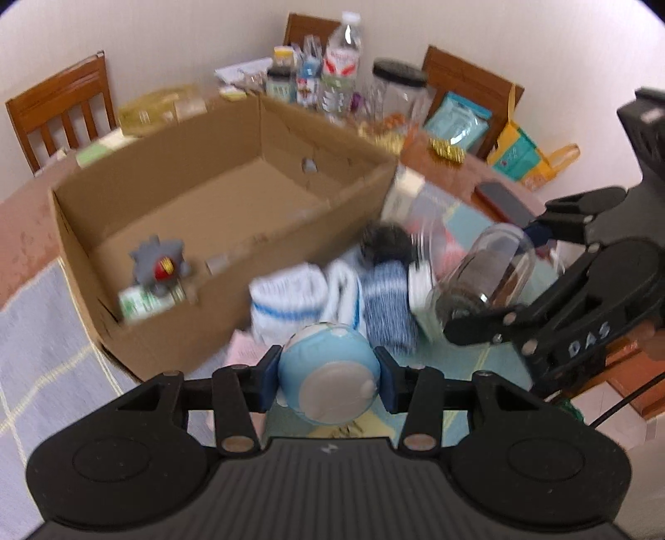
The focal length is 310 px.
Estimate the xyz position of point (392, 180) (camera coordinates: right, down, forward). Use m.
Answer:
(0.063, -0.098, 0.295)

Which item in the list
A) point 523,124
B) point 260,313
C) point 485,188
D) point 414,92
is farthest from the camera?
point 523,124

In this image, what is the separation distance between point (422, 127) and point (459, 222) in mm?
776

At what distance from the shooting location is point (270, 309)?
201 millimetres

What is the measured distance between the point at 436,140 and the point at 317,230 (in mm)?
440

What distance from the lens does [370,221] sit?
314mm

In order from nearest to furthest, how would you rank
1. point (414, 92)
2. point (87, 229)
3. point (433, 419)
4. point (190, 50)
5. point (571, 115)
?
point (433, 419) → point (87, 229) → point (414, 92) → point (571, 115) → point (190, 50)

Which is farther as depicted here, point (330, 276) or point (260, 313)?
point (330, 276)

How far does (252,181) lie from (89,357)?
0.974 ft

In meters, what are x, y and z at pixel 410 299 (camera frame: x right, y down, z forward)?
(0.067, 0.017, 0.252)

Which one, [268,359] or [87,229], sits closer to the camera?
[268,359]

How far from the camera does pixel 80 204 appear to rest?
24.7 centimetres

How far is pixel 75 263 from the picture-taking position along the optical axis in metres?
0.18

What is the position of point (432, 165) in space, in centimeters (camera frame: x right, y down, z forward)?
(17.8, -19.6, 48.9)

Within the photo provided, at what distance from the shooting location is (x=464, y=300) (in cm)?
17.0

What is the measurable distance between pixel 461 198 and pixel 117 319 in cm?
48.2

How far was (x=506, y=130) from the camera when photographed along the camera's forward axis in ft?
2.63

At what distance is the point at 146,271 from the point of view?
221 mm

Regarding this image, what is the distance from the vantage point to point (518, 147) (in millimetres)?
795

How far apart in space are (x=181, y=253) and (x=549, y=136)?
1147 millimetres

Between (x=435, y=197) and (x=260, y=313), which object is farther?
(x=435, y=197)

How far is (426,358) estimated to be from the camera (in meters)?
0.27

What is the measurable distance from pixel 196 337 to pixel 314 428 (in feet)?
0.38
